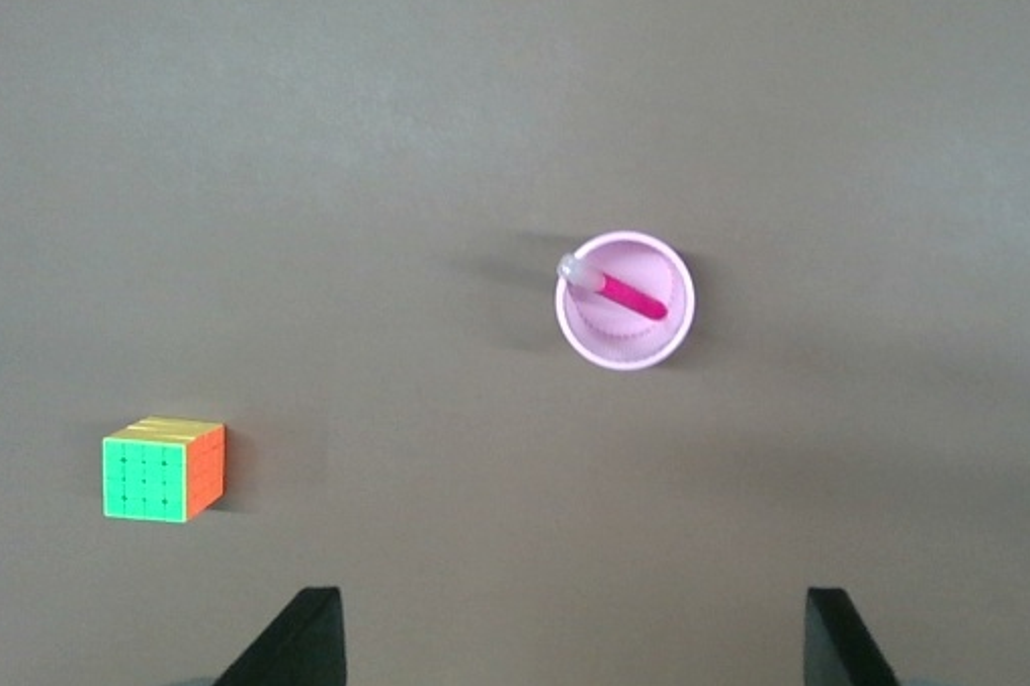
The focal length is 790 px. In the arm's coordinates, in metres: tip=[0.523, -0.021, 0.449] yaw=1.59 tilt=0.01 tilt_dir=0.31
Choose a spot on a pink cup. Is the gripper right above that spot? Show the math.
Pink cup: at (622, 343)
Spot straight below the gripper: (611, 368)
Offset right in the image: about 0.008 m
Offset up in the image: about 0.023 m
Image right, in the arm's axes = (cos(yaw), sin(yaw)) = (cos(1.59), sin(1.59)) = (-0.019, 1.000)
Image up, in the arm's axes = (-sin(yaw), cos(yaw)) = (-1.000, -0.019)
Move = offset right * image right + offset up * image up = 0.008 * (-0.019, 1.000) + 0.023 * (-1.000, -0.019) = (-0.023, 0.008) m
Goal = tip + move = (0.523, -0.021) + (-0.023, 0.008) = (0.500, -0.013) m
Length of the move = sqrt((-0.023)^2 + 0.008^2) = 0.024 m
Lined up (within 0.02 m)? 0.024 >= 0.02, so no
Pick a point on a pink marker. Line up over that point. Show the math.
Pink marker: at (575, 272)
Spot straight below the gripper: (611, 368)
Offset right in the image: about -0.020 m
Offset up in the image: about 0.075 m
Image right, in the arm's axes = (cos(yaw), sin(yaw)) = (cos(1.59), sin(1.59)) = (-0.019, 1.000)
Image up, in the arm's axes = (-sin(yaw), cos(yaw)) = (-1.000, -0.019)
Move = offset right * image right + offset up * image up = -0.020 * (-0.019, 1.000) + 0.075 * (-1.000, -0.019) = (-0.075, -0.021) m
Goal = tip + move = (0.523, -0.021) + (-0.075, -0.021) = (0.448, -0.042) m
Length of the move = sqrt((-0.075)^2 + (-0.021)^2) = 0.078 m
Lined up to begin with (within 0.02 m)? 0.078 >= 0.02, so no
